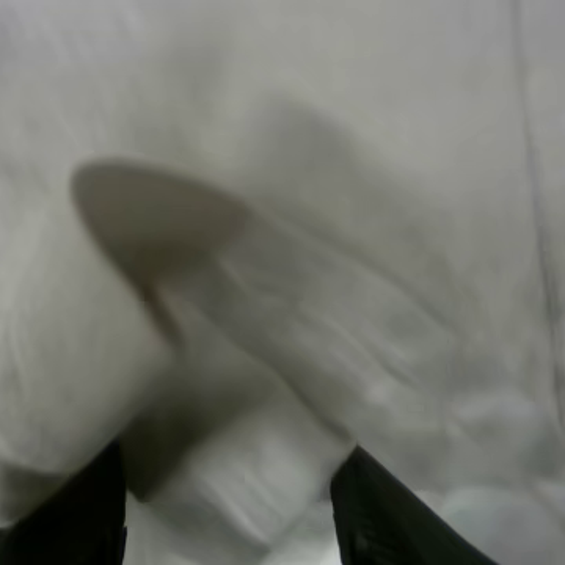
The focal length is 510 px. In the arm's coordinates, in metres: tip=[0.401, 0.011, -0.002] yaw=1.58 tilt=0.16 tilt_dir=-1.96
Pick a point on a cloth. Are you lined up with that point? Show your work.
Cloth: at (487, 142)
Going straight down, the gripper lands at: (242, 454)
Offset right in the picture ≈ 0.036 m
Offset up in the picture ≈ 0.059 m
Picture right, in the arm's axes = (cos(yaw), sin(yaw)) = (cos(1.58), sin(1.58)) = (-0.009, 1.000)
Picture up, in the arm's axes = (-sin(yaw), cos(yaw)) = (-1.000, -0.009)
Move = offset right × picture right + offset up × picture up = 0.036 × (-0.009, 1.000) + 0.059 × (-1.000, -0.009) = (-0.059, 0.035) m
New position = tip + move = (0.401, 0.011) + (-0.059, 0.035) = (0.342, 0.046) m
Length of the move = √((-0.059)² + 0.035²) = 0.069 m
Lined up (within 0.02 m)? 0.069 ≥ 0.02, so no
